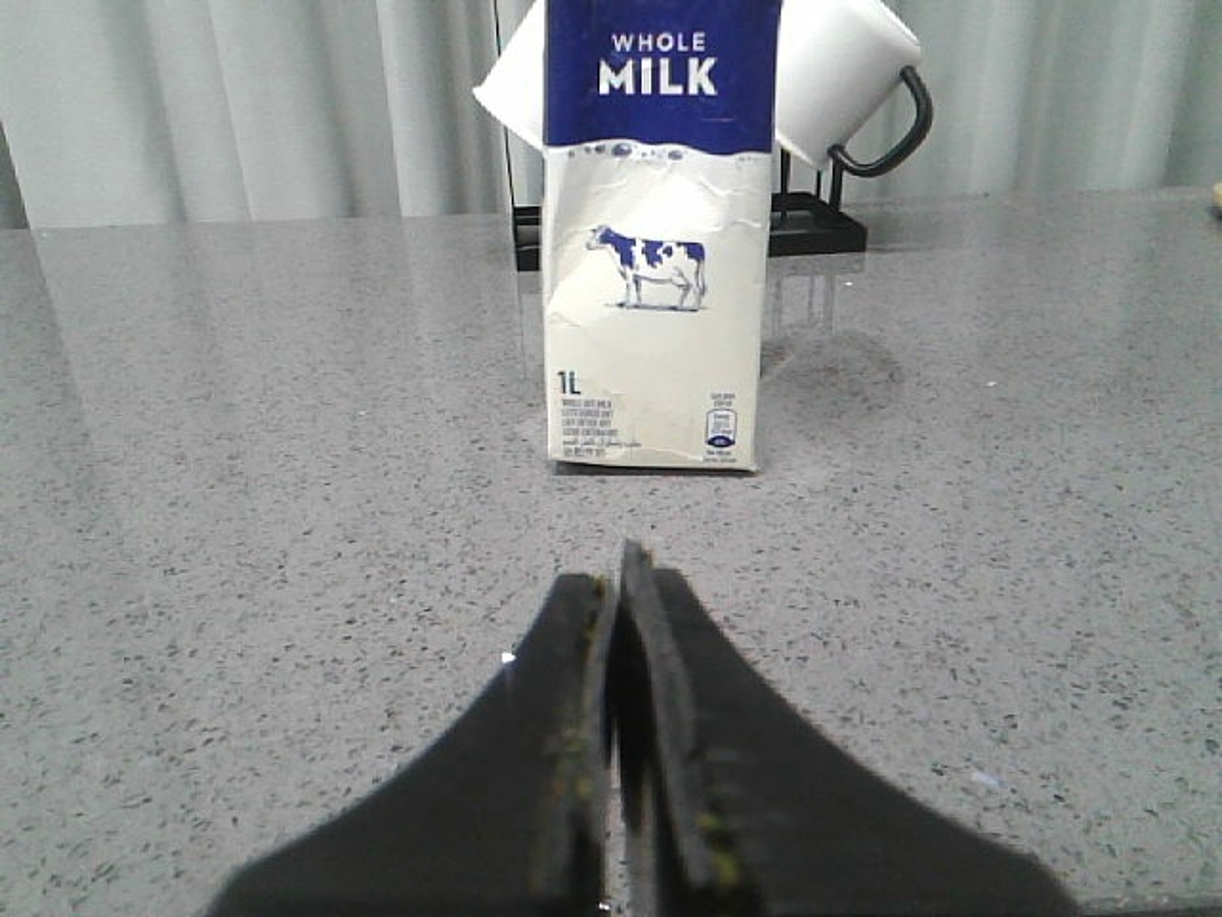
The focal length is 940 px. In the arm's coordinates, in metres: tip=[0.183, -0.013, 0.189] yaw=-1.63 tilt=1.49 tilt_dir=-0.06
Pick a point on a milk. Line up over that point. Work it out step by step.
Milk: pixel (659, 237)
Where the gripper would land: below the image
Error right in the image: about 0.018 m
Error up in the image: about 0.201 m
Image right, in the arm's axes = (cos(yaw), sin(yaw)) = (cos(-1.63), sin(-1.63)) = (-0.059, -0.998)
Image up, in the arm's axes = (-sin(yaw), cos(yaw)) = (0.998, -0.059)
Move = error right * image right + error up * image up = 0.018 * (-0.059, -0.998) + 0.201 * (0.998, -0.059) = (0.200, -0.030) m
New position = tip + move = (0.183, -0.013) + (0.200, -0.030) = (0.383, -0.043) m
Distance to move = sqrt(0.200^2 + (-0.030)^2) = 0.202 m
Lined up before the move (within 0.02 m)? 0.202 >= 0.02, so no
